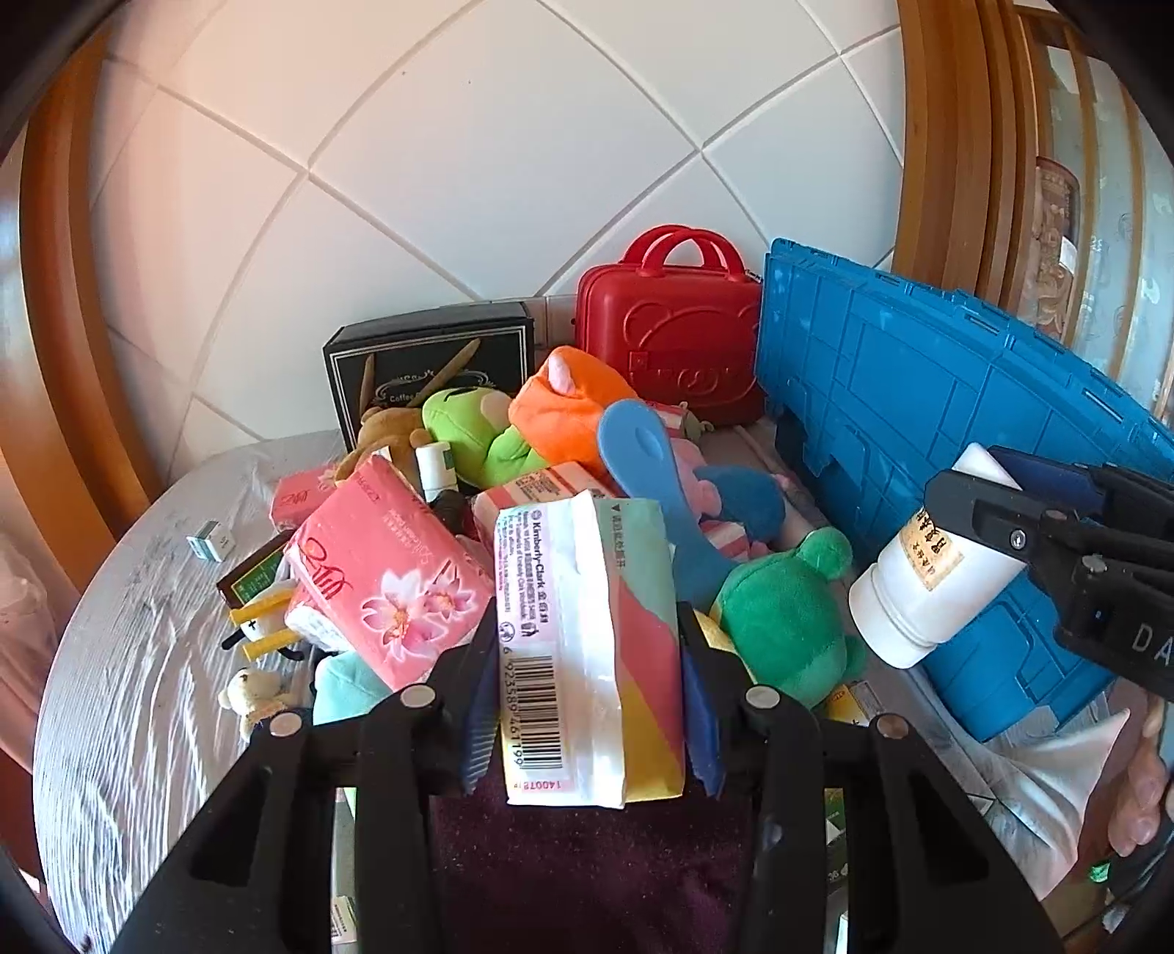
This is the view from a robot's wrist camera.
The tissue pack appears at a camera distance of 89 mm.
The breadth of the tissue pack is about 40 mm.
